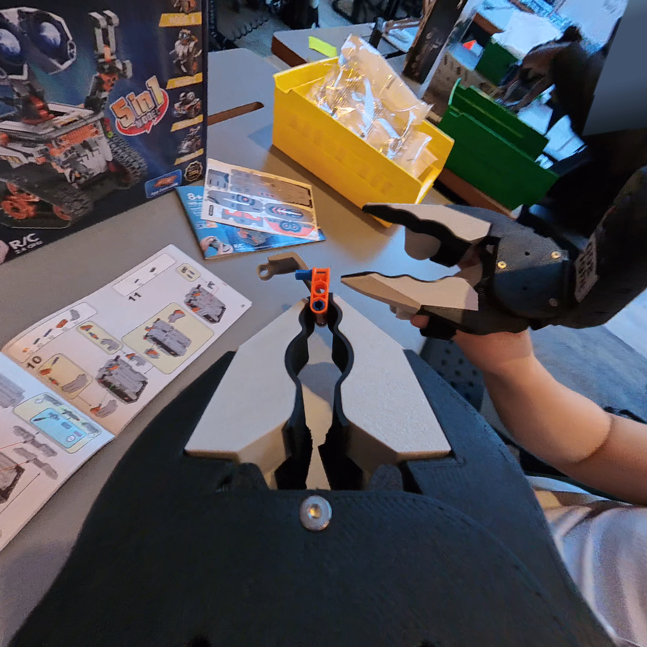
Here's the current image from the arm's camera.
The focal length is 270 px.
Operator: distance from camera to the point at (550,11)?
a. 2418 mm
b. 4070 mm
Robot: a
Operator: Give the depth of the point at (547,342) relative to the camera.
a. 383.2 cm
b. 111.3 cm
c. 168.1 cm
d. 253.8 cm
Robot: c
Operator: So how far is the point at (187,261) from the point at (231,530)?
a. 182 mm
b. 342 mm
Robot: b
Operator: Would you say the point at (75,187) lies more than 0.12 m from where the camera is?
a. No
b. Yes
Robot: b
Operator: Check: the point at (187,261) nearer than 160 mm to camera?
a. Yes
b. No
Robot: b
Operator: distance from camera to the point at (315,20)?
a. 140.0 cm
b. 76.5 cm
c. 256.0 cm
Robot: c
